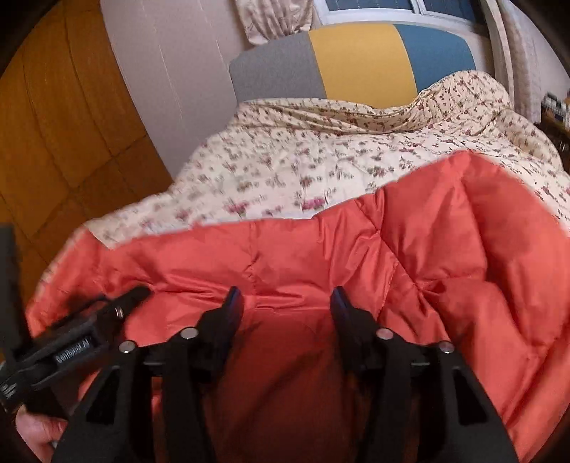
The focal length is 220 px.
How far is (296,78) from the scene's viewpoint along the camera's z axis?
27.69 inches

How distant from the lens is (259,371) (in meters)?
0.093

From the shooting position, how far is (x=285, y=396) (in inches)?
3.23

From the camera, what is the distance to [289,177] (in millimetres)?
313

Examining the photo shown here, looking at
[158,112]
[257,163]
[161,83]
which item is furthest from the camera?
[158,112]

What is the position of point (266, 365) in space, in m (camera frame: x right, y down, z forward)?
(-0.009, 0.064, 0.097)

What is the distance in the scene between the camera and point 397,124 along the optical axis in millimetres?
634

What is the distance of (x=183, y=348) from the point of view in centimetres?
6.4

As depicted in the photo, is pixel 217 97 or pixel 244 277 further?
pixel 217 97

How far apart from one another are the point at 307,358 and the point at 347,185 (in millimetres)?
215

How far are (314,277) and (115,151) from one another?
1.610 meters

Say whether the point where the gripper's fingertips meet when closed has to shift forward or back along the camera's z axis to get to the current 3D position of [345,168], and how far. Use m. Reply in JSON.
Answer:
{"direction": "forward", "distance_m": 0.158}

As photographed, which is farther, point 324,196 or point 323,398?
point 324,196

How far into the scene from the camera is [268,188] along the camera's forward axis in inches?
11.94

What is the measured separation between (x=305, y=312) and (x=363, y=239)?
2.50 inches

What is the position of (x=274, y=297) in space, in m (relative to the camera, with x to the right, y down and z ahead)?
(-0.007, 0.038, 0.139)

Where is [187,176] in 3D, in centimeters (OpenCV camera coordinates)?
(-27.2, -17.5, 55.3)

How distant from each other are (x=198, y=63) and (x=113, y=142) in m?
0.767

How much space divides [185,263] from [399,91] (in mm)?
912

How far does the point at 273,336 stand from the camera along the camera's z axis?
0.114m

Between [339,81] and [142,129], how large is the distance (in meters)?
1.457

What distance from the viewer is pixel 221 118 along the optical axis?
1.202 metres

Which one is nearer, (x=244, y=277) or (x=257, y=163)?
(x=244, y=277)

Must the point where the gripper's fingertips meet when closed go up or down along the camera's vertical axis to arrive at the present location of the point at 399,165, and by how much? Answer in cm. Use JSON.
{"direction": "up", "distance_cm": 13.6}

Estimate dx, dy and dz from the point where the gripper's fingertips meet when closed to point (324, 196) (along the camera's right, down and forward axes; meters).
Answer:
(0.046, -0.088, 0.129)

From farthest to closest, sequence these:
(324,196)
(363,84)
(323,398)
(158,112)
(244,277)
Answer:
1. (158,112)
2. (363,84)
3. (324,196)
4. (244,277)
5. (323,398)

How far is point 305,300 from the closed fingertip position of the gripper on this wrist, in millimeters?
14
